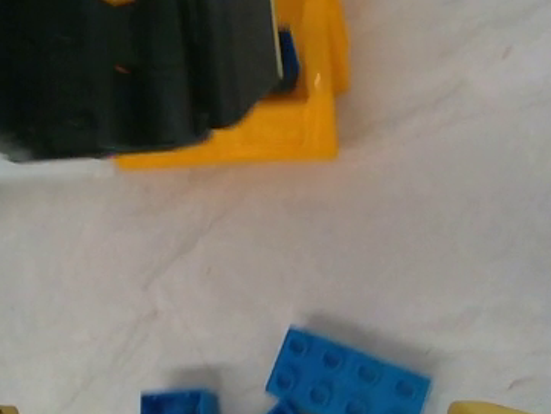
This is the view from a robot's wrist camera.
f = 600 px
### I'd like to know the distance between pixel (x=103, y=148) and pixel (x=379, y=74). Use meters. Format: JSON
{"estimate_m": 0.212}

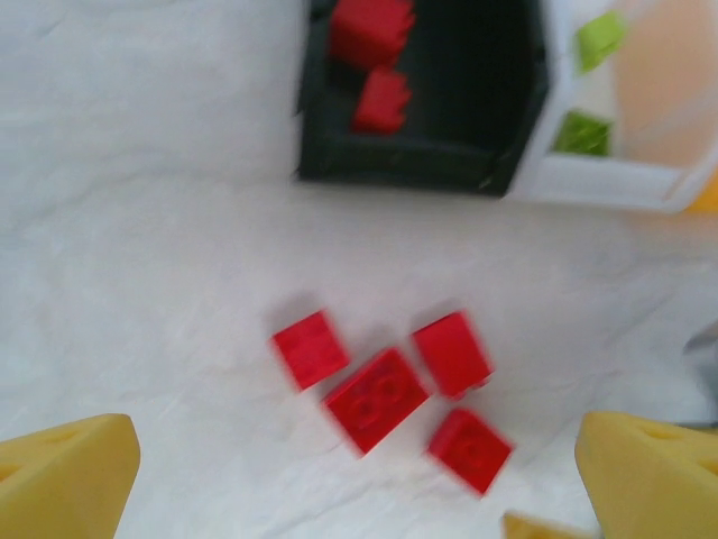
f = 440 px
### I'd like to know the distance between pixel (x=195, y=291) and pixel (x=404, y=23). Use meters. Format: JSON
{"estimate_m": 0.192}

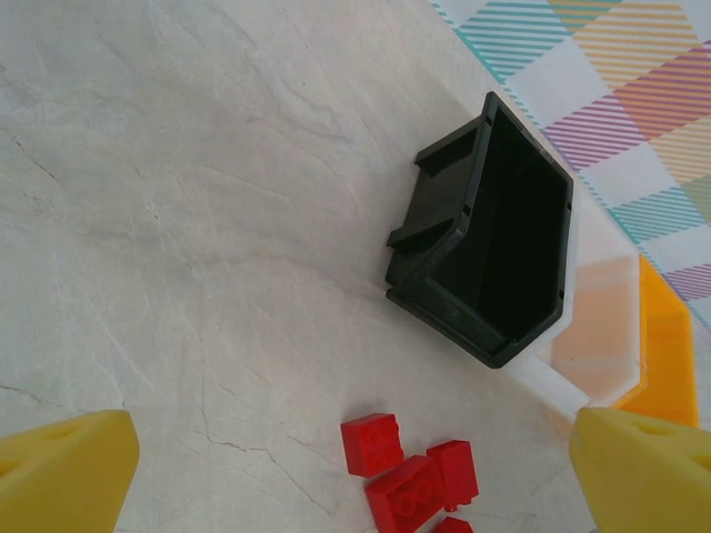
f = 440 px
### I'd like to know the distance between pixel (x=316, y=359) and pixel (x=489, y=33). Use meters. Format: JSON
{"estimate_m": 0.435}

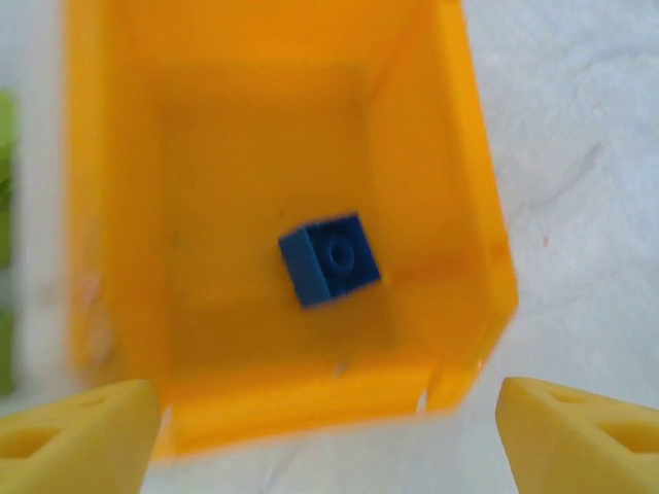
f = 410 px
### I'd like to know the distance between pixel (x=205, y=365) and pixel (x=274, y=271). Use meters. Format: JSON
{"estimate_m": 0.050}

